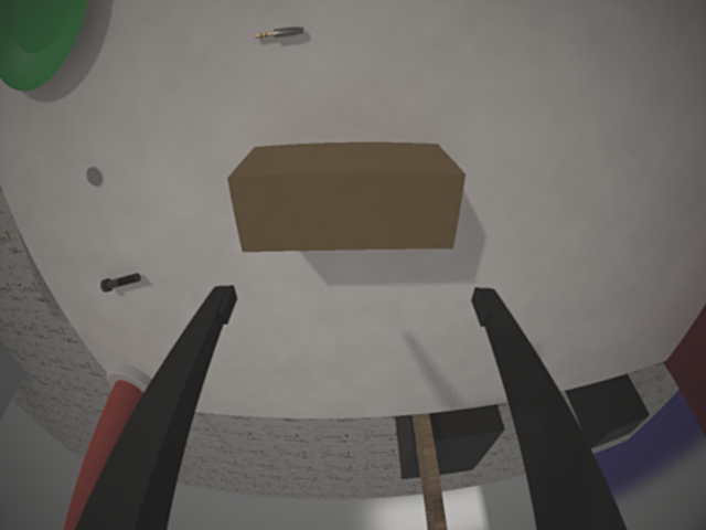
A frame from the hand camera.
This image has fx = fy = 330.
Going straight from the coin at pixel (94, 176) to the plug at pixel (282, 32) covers 21 centimeters.
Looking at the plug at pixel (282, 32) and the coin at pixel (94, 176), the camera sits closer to the plug.
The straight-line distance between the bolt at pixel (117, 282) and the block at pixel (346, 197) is 28 centimeters.
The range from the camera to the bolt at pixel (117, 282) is 30 centimeters.
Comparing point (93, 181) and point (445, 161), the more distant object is point (93, 181).
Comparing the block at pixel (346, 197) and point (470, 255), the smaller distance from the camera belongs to the block at pixel (346, 197).
